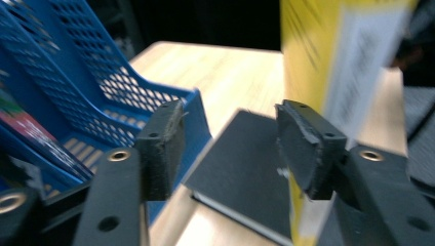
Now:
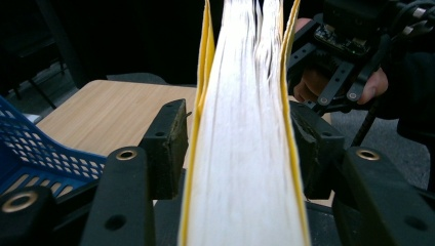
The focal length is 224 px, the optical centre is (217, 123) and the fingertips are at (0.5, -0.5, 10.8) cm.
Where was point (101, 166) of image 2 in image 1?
[180, 99]
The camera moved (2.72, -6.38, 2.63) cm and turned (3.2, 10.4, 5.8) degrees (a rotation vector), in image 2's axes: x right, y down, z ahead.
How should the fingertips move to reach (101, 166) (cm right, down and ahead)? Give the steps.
In image 1: (180, 99)
Lens distortion: small
Corrected for the turn = (180, 99) rotated by (-3.2, -10.4, -5.8) degrees = (135, 117)
Parallax in y = 117 - 166 = -49 px
Pixels from centre = 117 - 123 = -6 px
Depth = (focal length · move down - pixels from centre · move ahead) / parallax = (224 · (-6.38) - (-6) · 2.63) / (-49) = (-1429.12 - (-15.78)) / (-49) = -1413.34 / (-49) = 28.8 cm
Right of the camera ≈ -15.2 cm
Down from the camera ≈ 5.6 cm
Offset = (right, down, depth) - fingertips = (-15.2, 5.6, 28.8) - (0.5, -0.5, 10.8) = (-15.7, 6.1, 18.0) cm
Would the fingertips close on that exact spot? no
